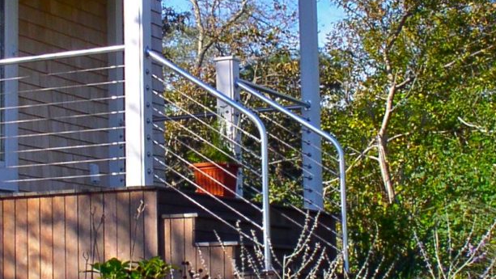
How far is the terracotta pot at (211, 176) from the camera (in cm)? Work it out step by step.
Edge pixels: (191, 169), (238, 169)
Physical size ≈ 37.4 cm
Size in pixels = 238 - 191 = 47 px
Focal length ≈ 1100 px
Depth = focal length · physical size / size in pixels = 1100 · 37.4 / 47 = 875.3 cm
